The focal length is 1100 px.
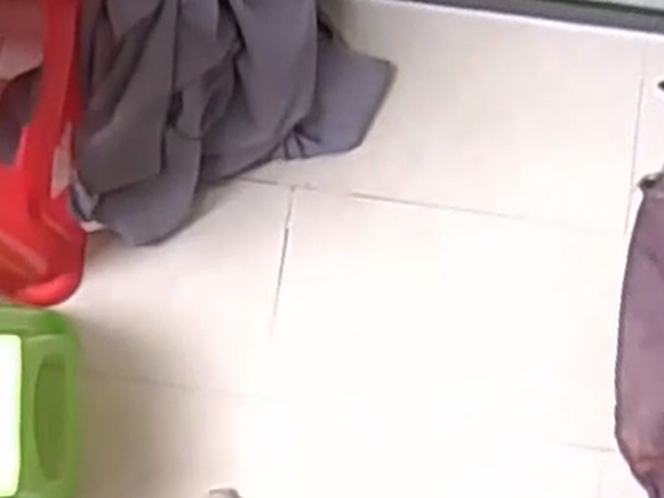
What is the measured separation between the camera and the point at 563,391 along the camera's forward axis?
1.38m

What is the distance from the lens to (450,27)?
133.5 centimetres

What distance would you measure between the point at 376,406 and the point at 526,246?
273mm

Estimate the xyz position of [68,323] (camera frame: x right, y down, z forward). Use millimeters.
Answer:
(-319, 91, 1310)

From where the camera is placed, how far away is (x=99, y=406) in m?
1.34

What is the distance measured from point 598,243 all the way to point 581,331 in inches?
4.38

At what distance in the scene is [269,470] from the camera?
1326 mm

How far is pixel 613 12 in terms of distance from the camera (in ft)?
4.25

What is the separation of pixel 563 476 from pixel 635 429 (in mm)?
259

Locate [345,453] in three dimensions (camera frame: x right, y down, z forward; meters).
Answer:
(0.016, 0.250, 1.352)

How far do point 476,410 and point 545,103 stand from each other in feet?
1.27

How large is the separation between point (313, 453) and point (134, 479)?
8.73 inches

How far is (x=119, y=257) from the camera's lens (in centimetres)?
131.5

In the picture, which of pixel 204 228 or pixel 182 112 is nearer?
pixel 182 112

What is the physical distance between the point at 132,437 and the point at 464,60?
2.017 ft

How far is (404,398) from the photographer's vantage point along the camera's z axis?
4.508 ft

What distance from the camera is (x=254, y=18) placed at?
120.7 cm

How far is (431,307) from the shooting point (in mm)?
1389

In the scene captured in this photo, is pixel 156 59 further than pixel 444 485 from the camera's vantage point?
No

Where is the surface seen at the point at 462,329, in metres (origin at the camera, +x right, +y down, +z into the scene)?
(0.161, 0.101, 1.390)

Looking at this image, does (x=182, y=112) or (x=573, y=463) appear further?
(x=573, y=463)
